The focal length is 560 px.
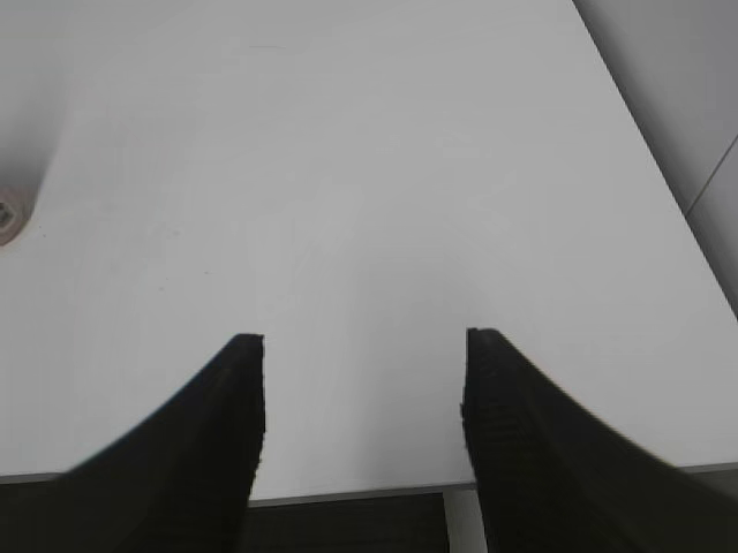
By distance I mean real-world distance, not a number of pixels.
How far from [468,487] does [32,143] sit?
0.455m

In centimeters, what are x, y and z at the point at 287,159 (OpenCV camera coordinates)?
(-7.1, -8.1, 48.0)

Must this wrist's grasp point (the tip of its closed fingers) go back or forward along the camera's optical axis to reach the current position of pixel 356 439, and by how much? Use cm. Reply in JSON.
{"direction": "forward", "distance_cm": 22.1}

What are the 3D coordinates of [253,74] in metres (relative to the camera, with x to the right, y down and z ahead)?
(-0.114, -0.174, 0.547)

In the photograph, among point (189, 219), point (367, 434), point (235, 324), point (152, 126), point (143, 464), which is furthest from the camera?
point (152, 126)

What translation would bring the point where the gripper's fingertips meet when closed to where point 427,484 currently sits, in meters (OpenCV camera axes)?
(0.033, 0.107, 0.206)

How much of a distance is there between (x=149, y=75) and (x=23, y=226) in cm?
19.2

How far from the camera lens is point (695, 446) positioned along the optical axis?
337mm

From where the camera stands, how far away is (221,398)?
0.091m

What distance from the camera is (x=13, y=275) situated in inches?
16.49

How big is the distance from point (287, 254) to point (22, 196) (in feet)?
0.752

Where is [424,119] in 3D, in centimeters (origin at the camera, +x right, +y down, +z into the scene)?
(4.7, -12.1, 50.5)

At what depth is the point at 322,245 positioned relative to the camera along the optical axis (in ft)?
1.402

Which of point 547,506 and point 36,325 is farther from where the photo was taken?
point 36,325

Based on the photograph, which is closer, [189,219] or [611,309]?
[611,309]

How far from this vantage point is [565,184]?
1.497 ft

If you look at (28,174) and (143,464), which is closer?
(143,464)

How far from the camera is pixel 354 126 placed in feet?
1.648

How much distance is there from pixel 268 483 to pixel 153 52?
0.442 metres

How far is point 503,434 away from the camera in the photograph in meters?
0.094

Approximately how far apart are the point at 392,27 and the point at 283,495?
1.512 feet

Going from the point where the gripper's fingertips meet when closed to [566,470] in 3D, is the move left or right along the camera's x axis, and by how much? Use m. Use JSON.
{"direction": "right", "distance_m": 0.025}

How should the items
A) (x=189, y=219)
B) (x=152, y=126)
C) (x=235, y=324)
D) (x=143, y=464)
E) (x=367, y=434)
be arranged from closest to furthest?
(x=143, y=464) < (x=367, y=434) < (x=235, y=324) < (x=189, y=219) < (x=152, y=126)

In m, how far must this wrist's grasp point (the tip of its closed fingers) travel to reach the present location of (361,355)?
0.257

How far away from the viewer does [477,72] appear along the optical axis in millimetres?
542

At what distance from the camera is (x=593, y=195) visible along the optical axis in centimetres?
44.9

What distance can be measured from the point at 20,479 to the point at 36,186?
24.3 centimetres
